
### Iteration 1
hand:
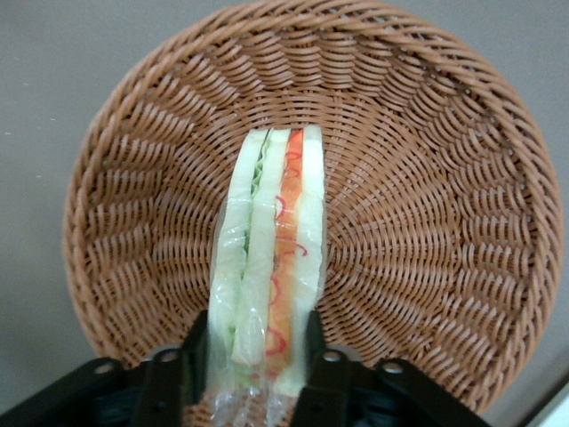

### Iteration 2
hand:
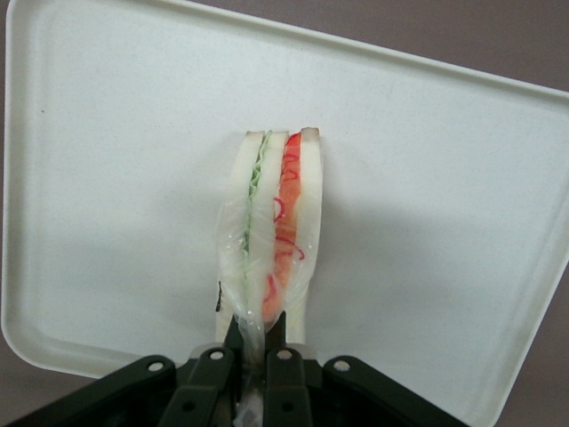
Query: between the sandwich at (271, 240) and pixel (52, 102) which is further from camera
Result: pixel (52, 102)
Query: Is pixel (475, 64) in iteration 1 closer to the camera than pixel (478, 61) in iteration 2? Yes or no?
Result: yes
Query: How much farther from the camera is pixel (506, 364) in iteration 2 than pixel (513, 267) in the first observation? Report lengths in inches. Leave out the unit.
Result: 2.1
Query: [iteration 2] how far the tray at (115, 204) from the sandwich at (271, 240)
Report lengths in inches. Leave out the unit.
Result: 5.3
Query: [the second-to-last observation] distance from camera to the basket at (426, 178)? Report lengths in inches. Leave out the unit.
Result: 9.1
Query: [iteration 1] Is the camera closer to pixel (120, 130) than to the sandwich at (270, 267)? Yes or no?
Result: no
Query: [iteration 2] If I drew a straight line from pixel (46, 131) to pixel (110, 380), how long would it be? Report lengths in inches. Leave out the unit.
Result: 7.6
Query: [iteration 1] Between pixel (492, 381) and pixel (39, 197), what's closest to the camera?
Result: pixel (492, 381)
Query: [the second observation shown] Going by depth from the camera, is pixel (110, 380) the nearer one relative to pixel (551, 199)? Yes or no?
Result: yes
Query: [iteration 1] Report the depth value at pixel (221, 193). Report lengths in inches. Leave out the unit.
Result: 9.5
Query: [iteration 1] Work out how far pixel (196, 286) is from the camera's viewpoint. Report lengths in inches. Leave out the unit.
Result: 10.0
